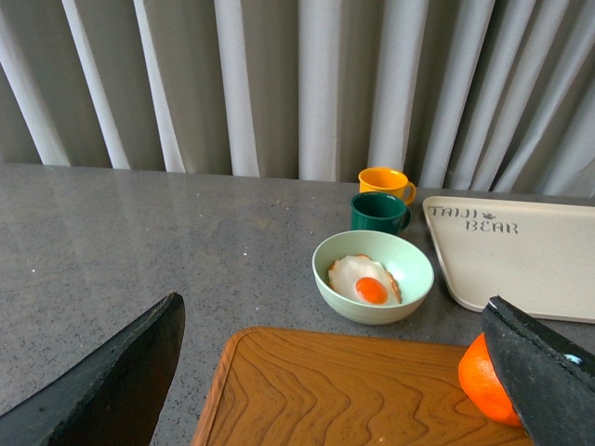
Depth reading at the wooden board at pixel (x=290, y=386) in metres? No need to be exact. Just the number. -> 0.33
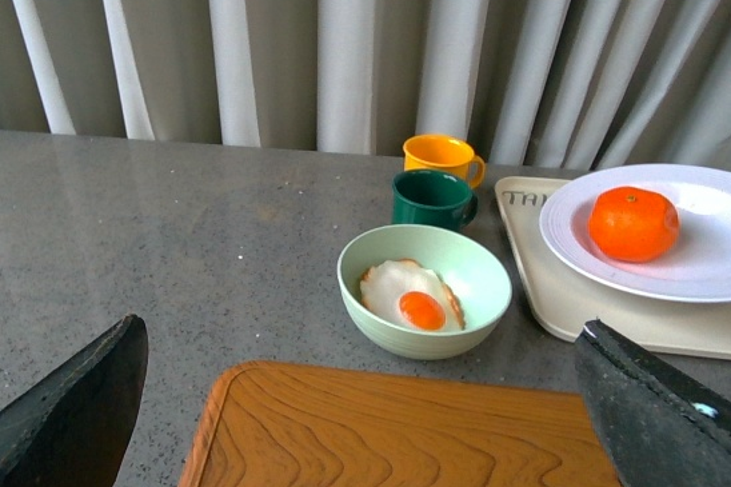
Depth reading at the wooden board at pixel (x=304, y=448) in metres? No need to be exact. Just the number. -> 0.33
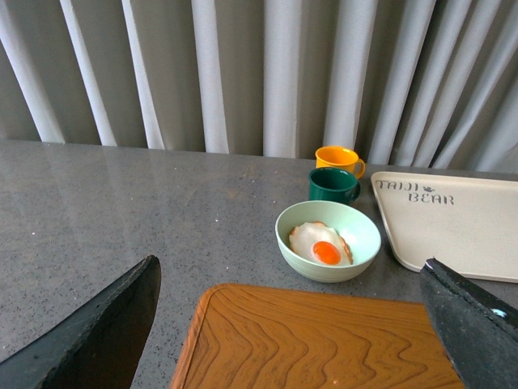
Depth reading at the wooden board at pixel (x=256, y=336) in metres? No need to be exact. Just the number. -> 0.33
